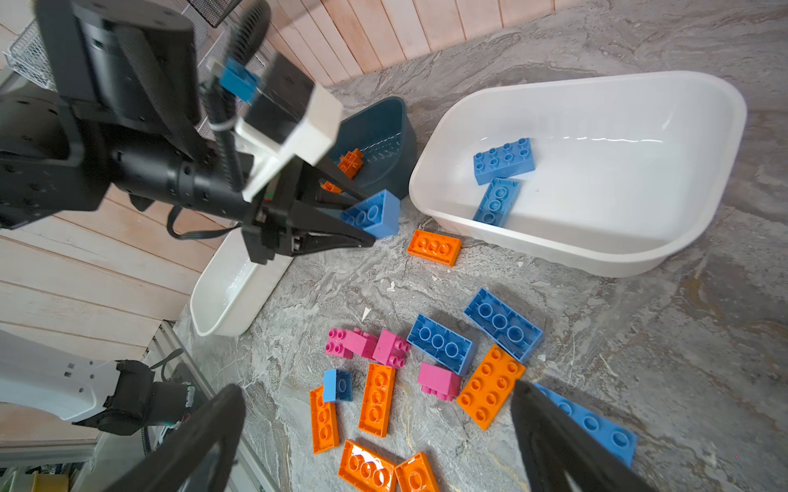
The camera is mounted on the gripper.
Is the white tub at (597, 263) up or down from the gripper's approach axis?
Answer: To aim directly at the white tub at (597, 263), the end effector must shift, in its own frame, down.
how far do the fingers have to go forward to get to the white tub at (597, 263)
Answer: The approach-axis offset between the TCP and the white tub at (597, 263) is 12.0cm.
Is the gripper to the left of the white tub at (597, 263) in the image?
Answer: yes
